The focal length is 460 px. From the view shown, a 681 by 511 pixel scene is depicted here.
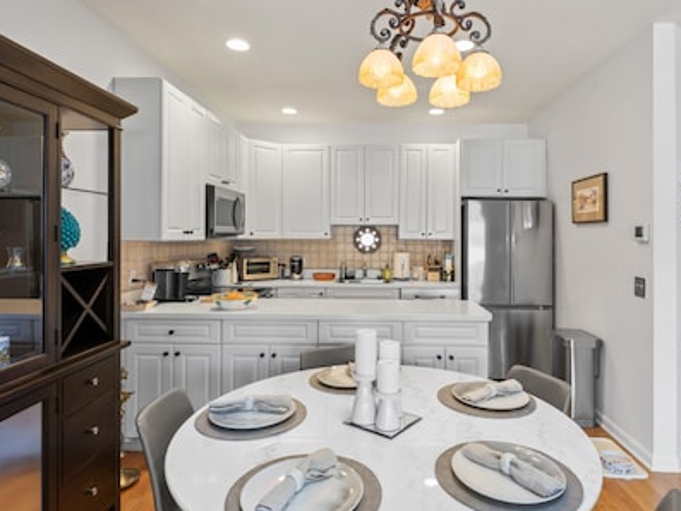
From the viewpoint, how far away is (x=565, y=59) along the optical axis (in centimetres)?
304

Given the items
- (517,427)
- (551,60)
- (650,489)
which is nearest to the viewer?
(517,427)

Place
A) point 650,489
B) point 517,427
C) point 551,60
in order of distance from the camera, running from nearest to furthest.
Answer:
point 517,427 < point 650,489 < point 551,60

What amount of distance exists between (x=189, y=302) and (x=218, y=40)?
5.94 feet

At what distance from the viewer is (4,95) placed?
5.20 feet

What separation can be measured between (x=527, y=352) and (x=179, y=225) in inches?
120

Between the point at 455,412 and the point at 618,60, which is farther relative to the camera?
the point at 618,60

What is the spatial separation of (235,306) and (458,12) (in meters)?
2.22

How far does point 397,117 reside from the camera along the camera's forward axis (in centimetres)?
476

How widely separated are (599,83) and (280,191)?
125 inches

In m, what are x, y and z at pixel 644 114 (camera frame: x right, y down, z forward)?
(1.83, -0.85, 2.61)

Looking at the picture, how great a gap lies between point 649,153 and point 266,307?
254 centimetres

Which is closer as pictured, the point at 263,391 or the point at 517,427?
the point at 517,427

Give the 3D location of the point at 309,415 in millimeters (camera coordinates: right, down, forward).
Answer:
(-99, 547, 1656)

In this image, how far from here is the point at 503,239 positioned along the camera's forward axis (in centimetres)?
410

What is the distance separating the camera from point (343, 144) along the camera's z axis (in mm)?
4914

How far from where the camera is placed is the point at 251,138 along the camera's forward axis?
5.21 metres

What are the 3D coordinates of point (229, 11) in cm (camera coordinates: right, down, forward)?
(-61, -135, 251)

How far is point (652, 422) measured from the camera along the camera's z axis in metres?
2.66

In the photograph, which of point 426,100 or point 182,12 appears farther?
point 426,100

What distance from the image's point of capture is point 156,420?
174cm

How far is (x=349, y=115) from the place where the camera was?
15.5 feet

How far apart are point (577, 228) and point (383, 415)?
114 inches
